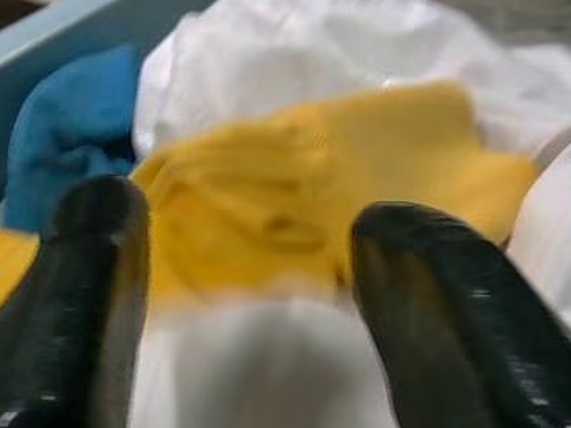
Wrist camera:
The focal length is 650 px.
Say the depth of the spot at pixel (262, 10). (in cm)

That's 30 centimetres.

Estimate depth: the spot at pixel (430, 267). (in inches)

It's roughly 3 inches from the lens.

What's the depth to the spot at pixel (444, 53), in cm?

It's about 27 centimetres away.

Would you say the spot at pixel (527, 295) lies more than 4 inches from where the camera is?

No.

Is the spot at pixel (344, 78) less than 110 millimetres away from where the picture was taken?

No.

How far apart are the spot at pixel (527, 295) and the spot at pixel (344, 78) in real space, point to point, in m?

roughly 0.21 metres

